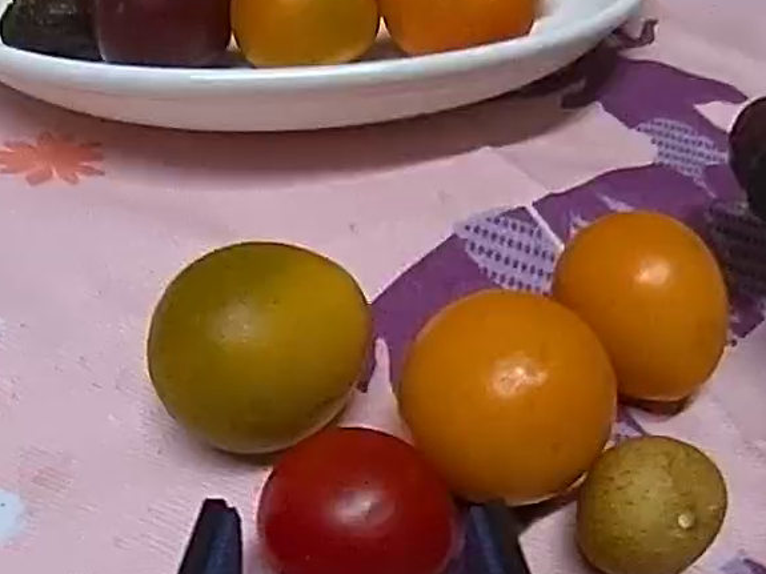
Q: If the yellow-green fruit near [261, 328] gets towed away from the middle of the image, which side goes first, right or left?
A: left
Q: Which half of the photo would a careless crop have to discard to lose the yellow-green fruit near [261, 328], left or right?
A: left
